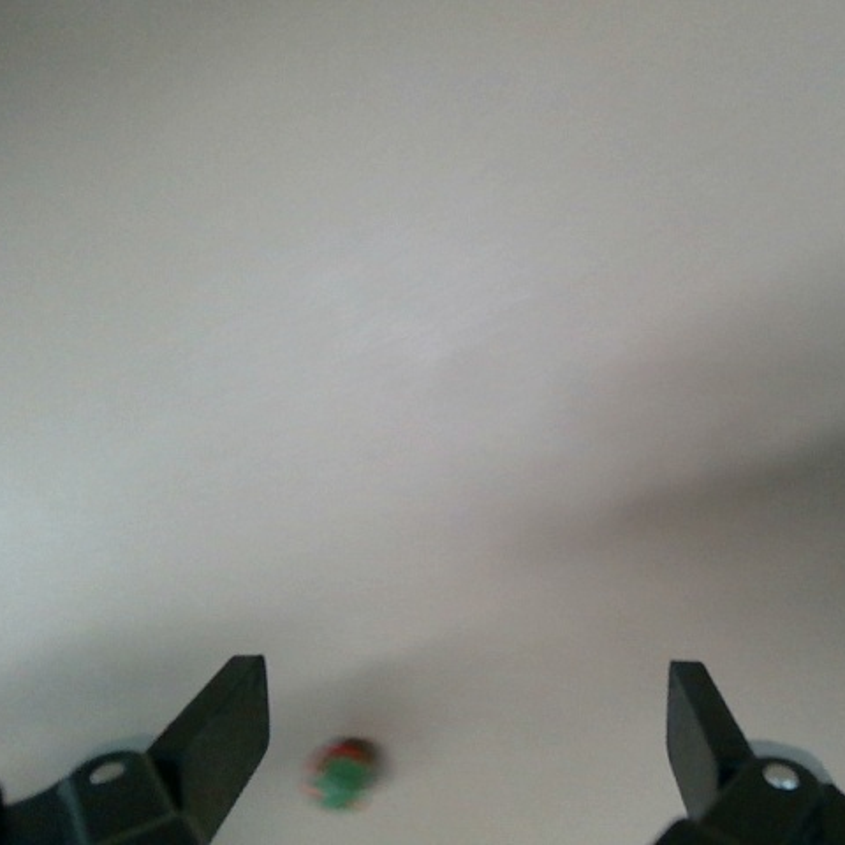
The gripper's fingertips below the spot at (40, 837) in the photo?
No.

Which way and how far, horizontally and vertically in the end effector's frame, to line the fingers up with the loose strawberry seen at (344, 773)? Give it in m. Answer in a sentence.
The sideways and vertical offset from the gripper's axis to the loose strawberry seen at (344, 773) is 0.081 m to the left and 0.150 m down.

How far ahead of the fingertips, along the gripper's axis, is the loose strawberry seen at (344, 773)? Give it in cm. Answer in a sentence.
The loose strawberry seen at (344, 773) lies ahead of the gripper tips, along the gripper axis, by 18.5 cm.

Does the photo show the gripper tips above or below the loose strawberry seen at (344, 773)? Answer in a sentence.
The gripper tips appear above the loose strawberry seen at (344, 773) in the photo.

